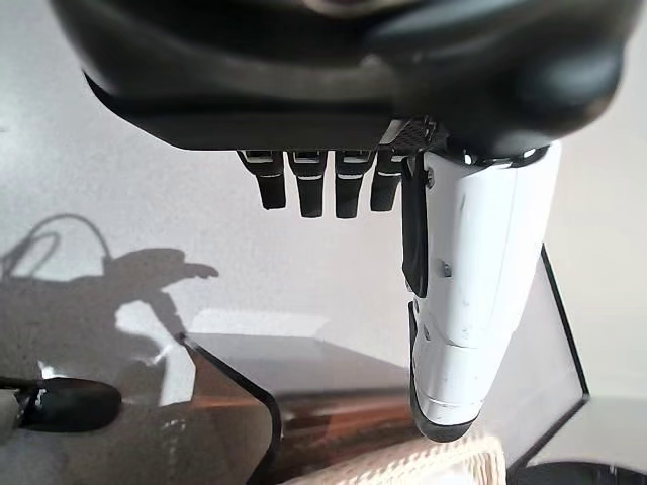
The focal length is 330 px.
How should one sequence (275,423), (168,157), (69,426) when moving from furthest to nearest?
(168,157) → (69,426) → (275,423)

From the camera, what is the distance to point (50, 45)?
1.841 feet

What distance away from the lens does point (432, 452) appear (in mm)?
284

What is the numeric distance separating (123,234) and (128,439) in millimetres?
316

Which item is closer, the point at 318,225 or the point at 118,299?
the point at 118,299

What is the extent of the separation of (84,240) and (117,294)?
9.9 centimetres

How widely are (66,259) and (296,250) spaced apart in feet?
1.322

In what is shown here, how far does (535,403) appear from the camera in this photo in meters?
1.249

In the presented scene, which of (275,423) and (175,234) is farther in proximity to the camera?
(175,234)

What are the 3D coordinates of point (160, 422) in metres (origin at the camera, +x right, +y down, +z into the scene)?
(-0.271, 0.290, 0.518)

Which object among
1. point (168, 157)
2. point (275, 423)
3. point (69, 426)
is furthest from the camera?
point (168, 157)

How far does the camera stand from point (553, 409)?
131.5 centimetres

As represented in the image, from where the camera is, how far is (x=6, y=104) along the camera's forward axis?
20.12 inches

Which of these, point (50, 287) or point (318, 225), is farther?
point (318, 225)

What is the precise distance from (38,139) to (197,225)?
272 mm

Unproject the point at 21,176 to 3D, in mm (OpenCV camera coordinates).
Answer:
(-474, -96, 498)

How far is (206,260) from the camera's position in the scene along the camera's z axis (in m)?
0.620

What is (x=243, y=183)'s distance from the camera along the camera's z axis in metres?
0.703

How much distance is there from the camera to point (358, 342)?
2.516ft

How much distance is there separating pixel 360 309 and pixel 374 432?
0.491m

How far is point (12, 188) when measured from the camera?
1.603 ft

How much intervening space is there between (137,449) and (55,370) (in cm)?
16.7

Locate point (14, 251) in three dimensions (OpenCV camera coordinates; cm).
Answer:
(-46.0, 1.7, 47.2)
